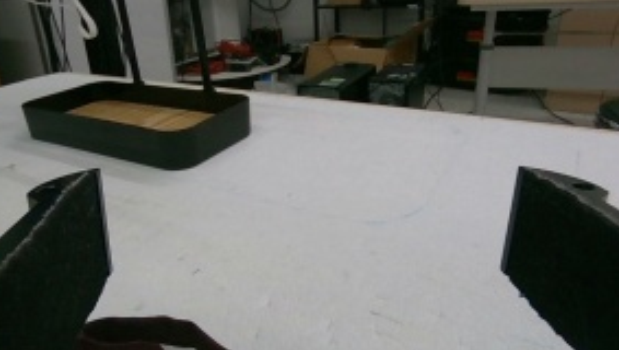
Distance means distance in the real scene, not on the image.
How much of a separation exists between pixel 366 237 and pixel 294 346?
0.275ft

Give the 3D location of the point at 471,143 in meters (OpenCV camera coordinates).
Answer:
(0.118, -0.023, 0.366)

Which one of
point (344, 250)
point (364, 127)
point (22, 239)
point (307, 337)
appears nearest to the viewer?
point (22, 239)

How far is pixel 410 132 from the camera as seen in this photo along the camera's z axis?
39.3cm

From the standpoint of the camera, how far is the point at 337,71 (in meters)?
1.87

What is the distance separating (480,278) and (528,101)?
271.0 cm

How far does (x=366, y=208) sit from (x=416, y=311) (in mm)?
89

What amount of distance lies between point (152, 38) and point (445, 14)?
1.57m

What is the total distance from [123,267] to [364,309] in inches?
4.64

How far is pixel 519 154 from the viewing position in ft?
1.13

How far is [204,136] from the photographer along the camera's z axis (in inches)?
13.34

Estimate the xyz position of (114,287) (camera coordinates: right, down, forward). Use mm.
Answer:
(-91, 53, 213)

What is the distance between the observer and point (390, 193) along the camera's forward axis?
0.972ft

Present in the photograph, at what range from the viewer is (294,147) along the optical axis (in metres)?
0.37

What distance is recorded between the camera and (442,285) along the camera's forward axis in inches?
8.46

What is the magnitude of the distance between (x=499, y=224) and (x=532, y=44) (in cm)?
244.5

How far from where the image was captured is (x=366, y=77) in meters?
1.83

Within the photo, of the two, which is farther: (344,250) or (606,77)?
(606,77)

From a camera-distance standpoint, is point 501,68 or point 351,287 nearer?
point 351,287

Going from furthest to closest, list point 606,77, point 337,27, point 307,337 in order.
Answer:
point 337,27, point 606,77, point 307,337

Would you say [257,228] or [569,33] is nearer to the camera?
[257,228]

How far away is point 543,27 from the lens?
2.36 metres

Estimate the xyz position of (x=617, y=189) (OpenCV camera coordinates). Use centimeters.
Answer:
(17.6, 0.8, 29.4)
